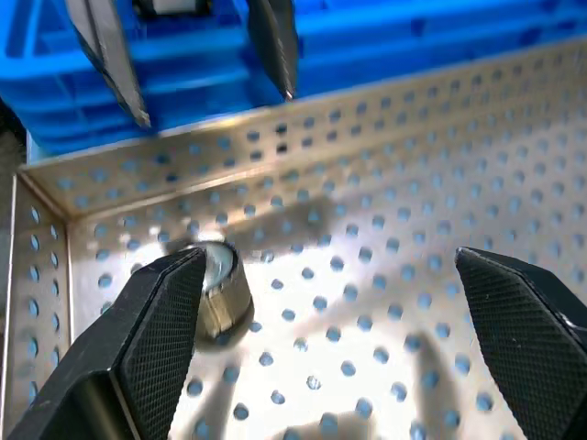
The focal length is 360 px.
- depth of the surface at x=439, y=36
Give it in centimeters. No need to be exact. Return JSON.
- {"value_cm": 20}
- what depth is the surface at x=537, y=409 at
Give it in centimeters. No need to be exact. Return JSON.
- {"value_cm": 7}
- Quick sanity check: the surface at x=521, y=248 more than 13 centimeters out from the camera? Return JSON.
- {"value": true}
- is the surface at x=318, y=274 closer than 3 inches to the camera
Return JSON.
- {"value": false}
